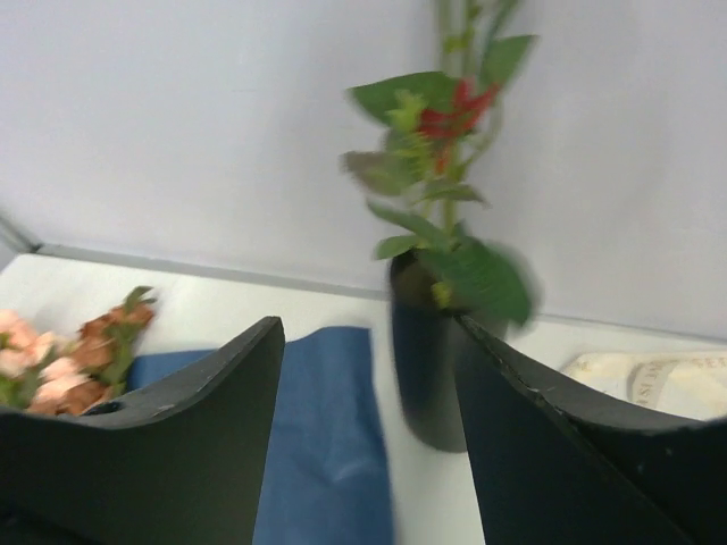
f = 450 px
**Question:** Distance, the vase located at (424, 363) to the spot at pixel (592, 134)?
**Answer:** 0.197m

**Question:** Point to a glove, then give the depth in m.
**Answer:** can't see any glove

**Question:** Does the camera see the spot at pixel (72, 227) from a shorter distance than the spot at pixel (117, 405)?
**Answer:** no

